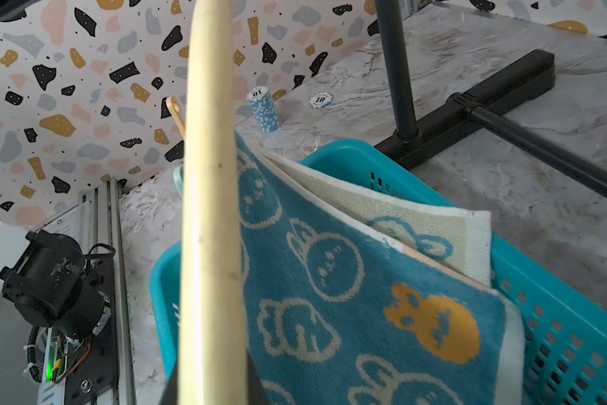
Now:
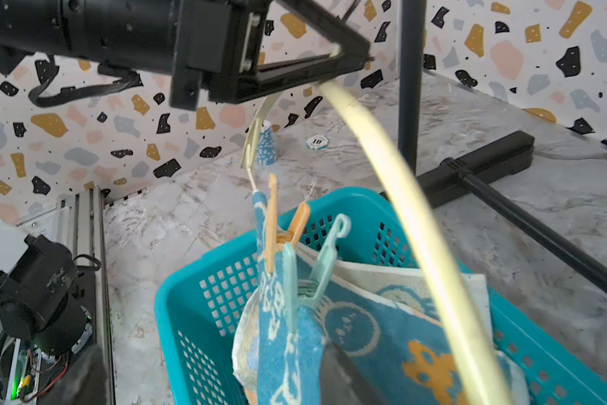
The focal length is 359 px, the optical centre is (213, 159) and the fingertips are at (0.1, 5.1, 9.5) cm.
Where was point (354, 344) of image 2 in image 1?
[335, 288]
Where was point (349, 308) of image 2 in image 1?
[334, 240]
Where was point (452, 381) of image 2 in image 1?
[438, 323]
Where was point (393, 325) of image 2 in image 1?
[379, 266]
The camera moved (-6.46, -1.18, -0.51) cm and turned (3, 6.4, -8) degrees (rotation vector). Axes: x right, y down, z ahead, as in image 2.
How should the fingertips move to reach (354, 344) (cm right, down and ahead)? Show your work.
In image 1: (335, 288)
Lens distortion: small
Corrected for the turn = (335, 288) rotated by (-3, -6.4, 8) degrees = (274, 319)
Parallax in x = 274 - 354 = -80 px
Pixels from centre = 274 - 213 = 61 px
Depth = (focal length · move right - pixels from centre · move ahead) / parallax = (359 · (-6.46) - 61 · (-0.51)) / (-80) = (-2319.14 - (-31.11)) / (-80) = -2288.03 / (-80) = 28.6 cm
Right of the camera ≈ 11.3 cm
Down from the camera ≈ 13.8 cm
Offset = (right, down, depth) - fingertips = (11.3, 13.8, 28.6) - (0.1, 5.1, 9.5) = (11.2, 8.7, 19.1) cm
Would closing now pinch that exact spot? no
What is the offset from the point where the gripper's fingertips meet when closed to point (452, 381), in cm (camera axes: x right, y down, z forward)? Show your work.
In image 1: (438, 323)
Lens distortion: small
Corrected for the turn = (438, 323) rotated by (-3, -6.4, 8) degrees = (366, 362)
Parallax in x = 366 - 452 = -86 px
Pixels from centre = 366 - 213 = 153 px
Depth = (focal length · move right - pixels from centre · move ahead) / parallax = (359 · (-6.46) - 153 · (-0.51)) / (-86) = (-2319.14 - (-78.03)) / (-86) = -2241.11 / (-86) = 26.1 cm
Right of the camera ≈ 17.5 cm
Down from the camera ≈ 15.2 cm
Offset = (right, down, depth) - fingertips = (17.5, 15.2, 26.1) - (0.1, 5.1, 9.5) = (17.4, 10.1, 16.6) cm
Would closing now pinch that exact spot? no
